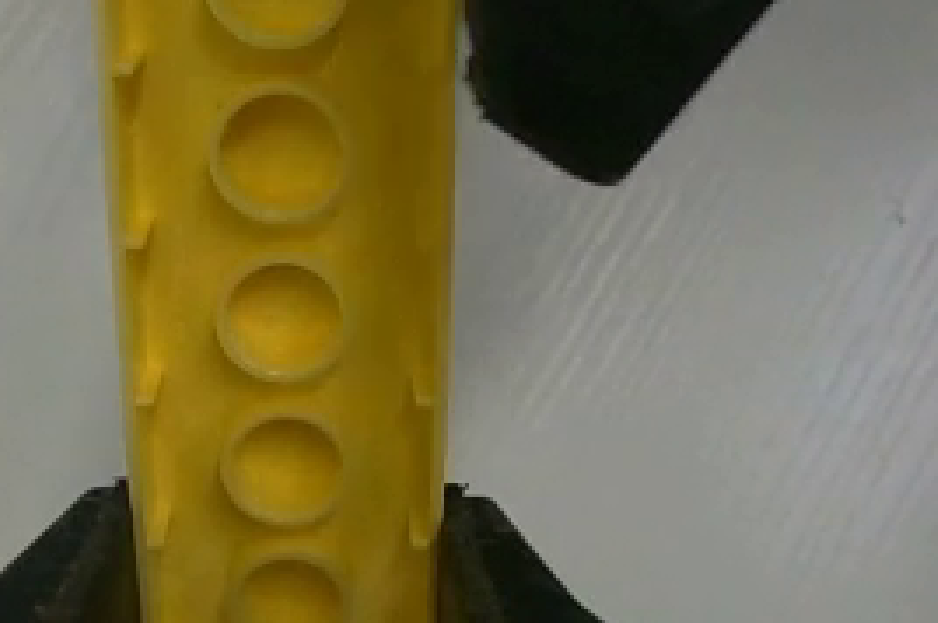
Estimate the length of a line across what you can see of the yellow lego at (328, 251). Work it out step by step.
Real size ≈ 3.1 cm
Endpoints: (117, 263), (449, 245)
Apparent size = sqrt((449 - 117)^2 + (263 - 245)^2) = 332 px
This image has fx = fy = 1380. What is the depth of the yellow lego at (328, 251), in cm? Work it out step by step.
Depth = focal length * real size / apparent size = 1380 * 3.1 / 332 = 12.9 cm
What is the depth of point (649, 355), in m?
0.294
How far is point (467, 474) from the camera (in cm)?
29.0
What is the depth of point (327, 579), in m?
0.141
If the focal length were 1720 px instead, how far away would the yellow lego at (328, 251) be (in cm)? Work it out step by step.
Depth = focal length * real size / apparent size = 1720 * 3.1 / 332 = 16.1 cm
